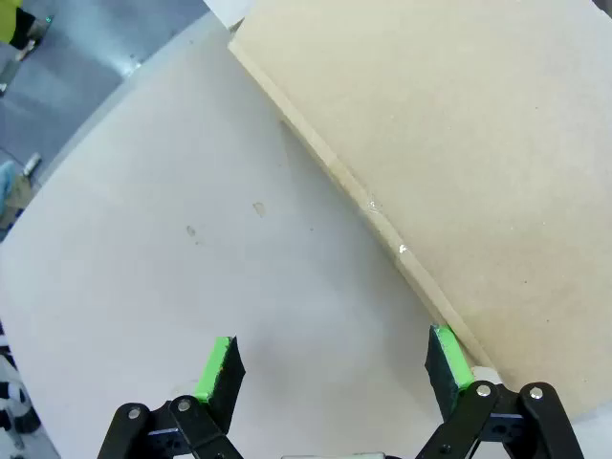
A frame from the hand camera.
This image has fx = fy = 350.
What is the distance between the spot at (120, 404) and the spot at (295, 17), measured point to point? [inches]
13.0 in.
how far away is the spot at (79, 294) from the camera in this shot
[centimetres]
28.5 cm.
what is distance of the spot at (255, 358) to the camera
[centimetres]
24.3 cm.
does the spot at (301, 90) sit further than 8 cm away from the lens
Yes.
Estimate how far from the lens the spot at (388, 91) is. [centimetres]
12.7 cm.
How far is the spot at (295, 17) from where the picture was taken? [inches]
5.6 in.
